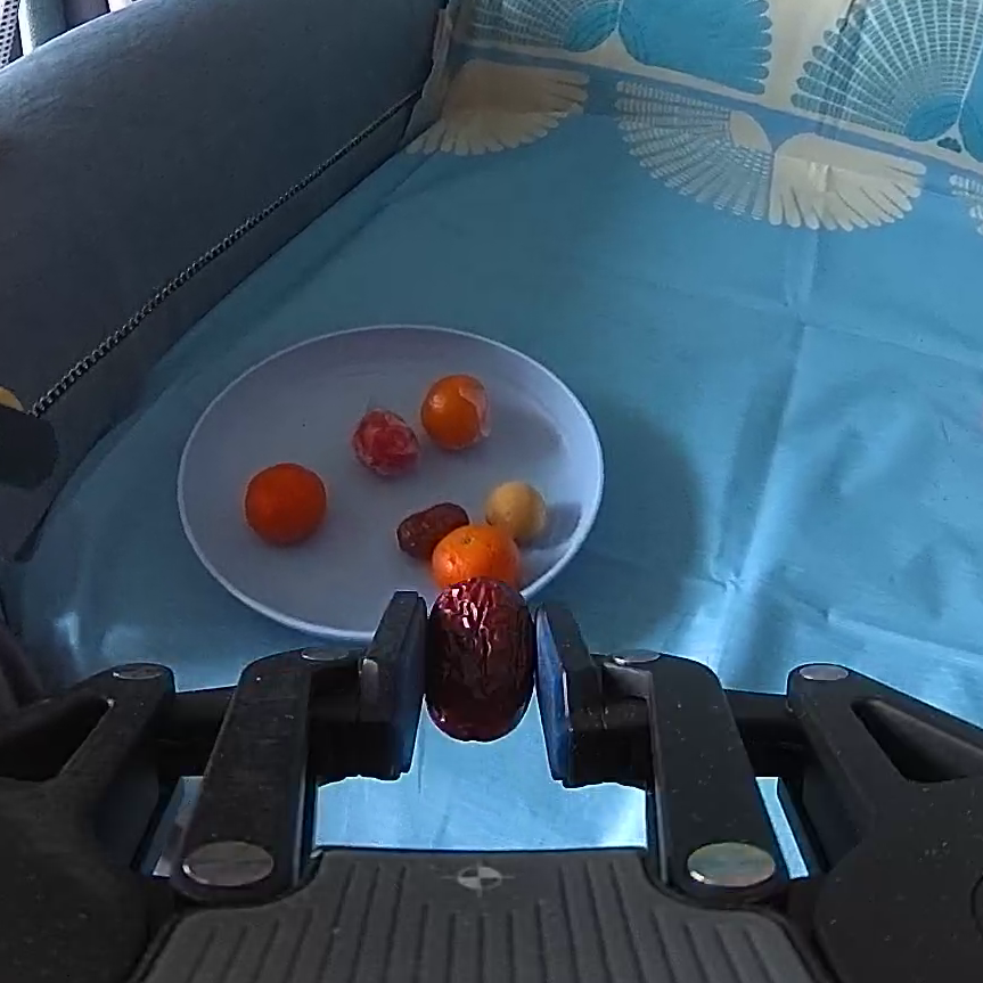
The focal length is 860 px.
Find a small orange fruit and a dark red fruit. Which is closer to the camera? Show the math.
Small orange fruit: pixel (455, 411), depth ≈ 41.8 cm
Dark red fruit: pixel (480, 628), depth ≈ 12.6 cm
Compare the depths: 12.6 < 41.8
Closer to the camera: dark red fruit
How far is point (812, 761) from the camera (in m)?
0.078
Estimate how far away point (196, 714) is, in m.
0.087
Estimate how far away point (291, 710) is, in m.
0.083
